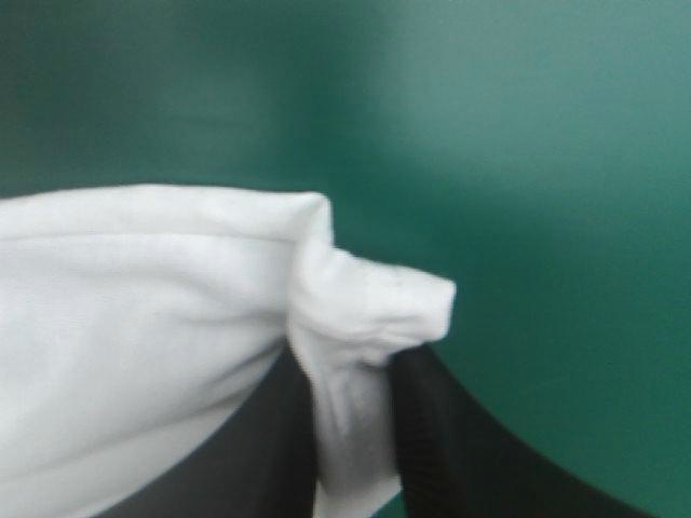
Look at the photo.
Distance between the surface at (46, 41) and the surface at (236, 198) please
4.0 centimeters
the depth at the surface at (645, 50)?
9.2 centimeters
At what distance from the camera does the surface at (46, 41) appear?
8.6 centimeters
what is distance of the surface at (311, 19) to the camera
8.9 centimeters
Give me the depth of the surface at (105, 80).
8.8 centimeters
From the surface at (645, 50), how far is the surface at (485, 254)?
4.5 centimeters
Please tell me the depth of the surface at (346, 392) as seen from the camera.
11.5 centimeters
